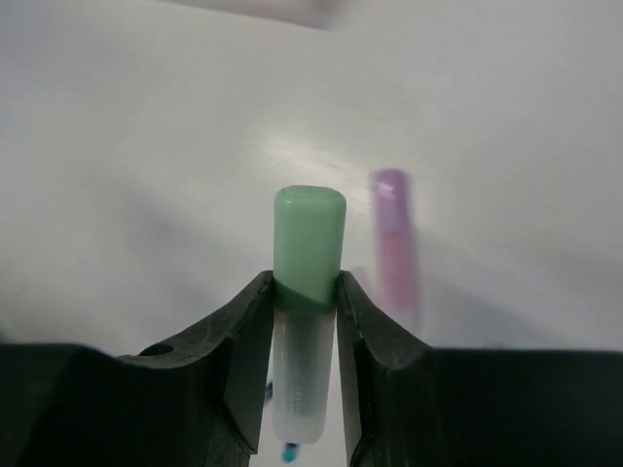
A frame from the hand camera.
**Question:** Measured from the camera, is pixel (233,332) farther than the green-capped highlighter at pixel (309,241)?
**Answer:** no

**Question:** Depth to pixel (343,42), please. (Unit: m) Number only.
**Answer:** 0.294

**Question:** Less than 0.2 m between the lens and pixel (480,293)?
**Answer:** no

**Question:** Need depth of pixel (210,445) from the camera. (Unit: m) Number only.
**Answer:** 0.068

